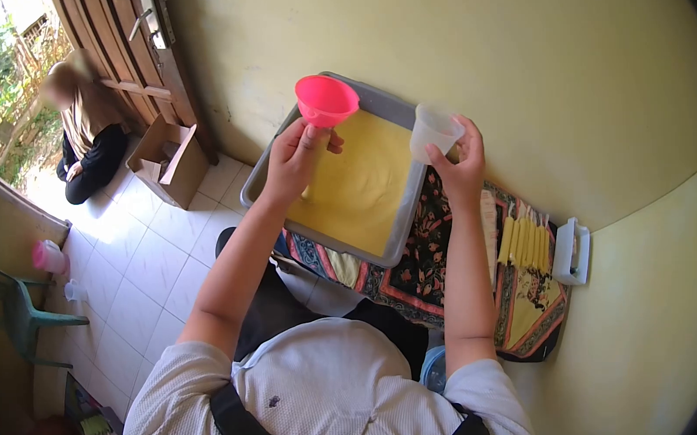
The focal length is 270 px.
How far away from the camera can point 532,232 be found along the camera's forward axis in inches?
27.02

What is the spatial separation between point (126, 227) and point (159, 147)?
1.693ft

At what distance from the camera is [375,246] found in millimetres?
542

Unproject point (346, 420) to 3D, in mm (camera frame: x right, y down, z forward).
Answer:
(1, 221, 230)

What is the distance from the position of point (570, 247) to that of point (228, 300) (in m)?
0.93

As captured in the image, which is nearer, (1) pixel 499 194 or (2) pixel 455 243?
(2) pixel 455 243

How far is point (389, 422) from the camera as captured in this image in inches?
9.17

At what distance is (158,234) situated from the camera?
1.11m

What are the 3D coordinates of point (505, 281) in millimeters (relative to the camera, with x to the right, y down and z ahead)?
(437, 180, 636)

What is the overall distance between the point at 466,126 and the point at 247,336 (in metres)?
0.63

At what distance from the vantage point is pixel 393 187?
584 mm

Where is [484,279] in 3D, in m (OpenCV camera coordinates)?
(0.241, 0.111, 0.421)

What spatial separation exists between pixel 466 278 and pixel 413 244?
0.629 ft

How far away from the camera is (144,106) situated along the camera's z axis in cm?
95.5

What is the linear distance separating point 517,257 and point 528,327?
0.22 metres

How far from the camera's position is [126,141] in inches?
48.41

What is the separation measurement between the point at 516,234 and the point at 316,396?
2.222 ft

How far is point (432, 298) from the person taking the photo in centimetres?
57.8

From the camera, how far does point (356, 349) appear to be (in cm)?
43.2
